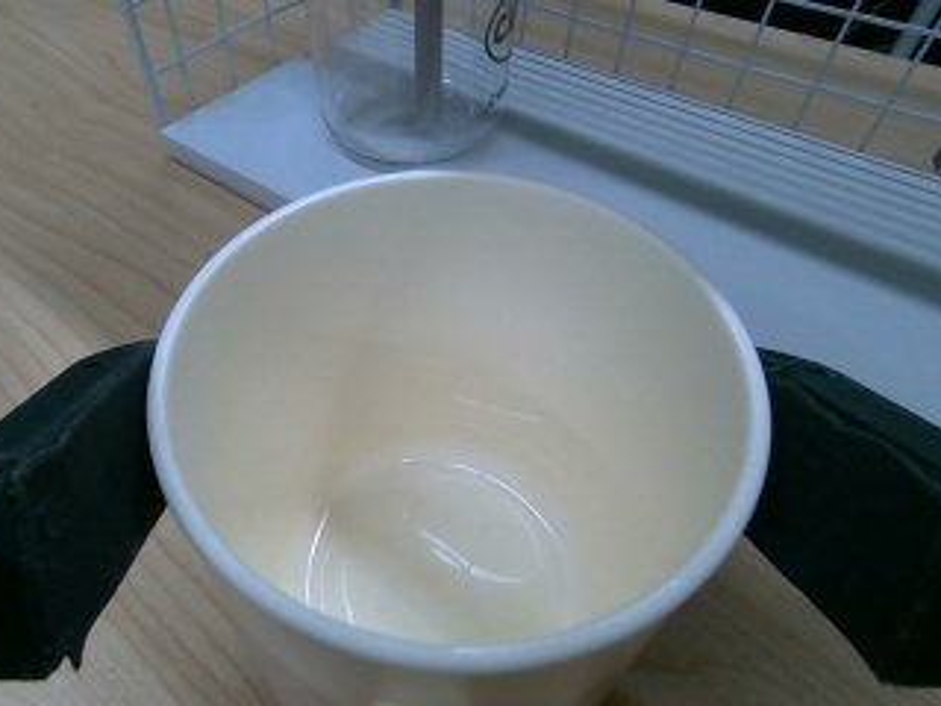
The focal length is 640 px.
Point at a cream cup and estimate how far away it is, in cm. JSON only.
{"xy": [460, 442], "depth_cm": 15.2}
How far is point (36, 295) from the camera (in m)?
0.23
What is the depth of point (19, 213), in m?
0.26
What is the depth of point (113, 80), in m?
0.33
